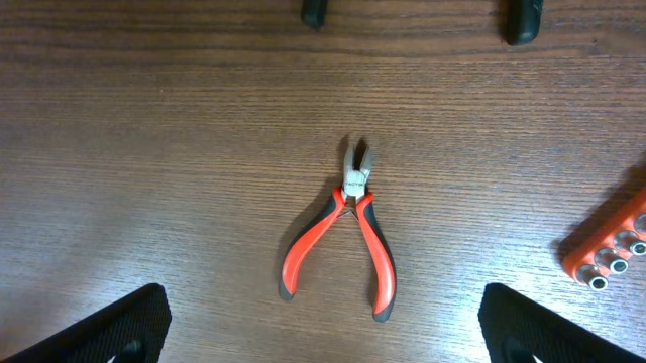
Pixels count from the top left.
axial distance tip to the TACTIX pliers at column 355, row 176 (mm)	101
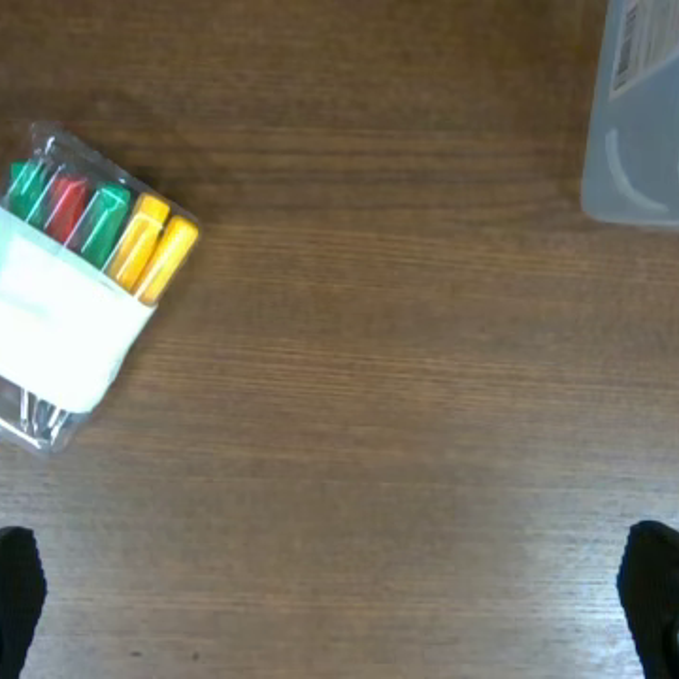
axial distance tip to the container at column 38, row 310 (mm)	130
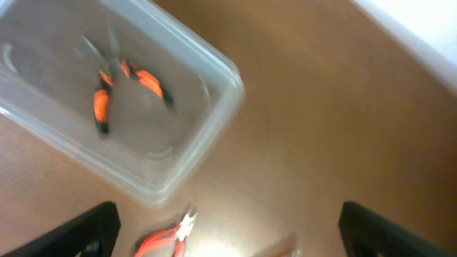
axial distance tip to the pliers at column 161, row 238 (mm)	190
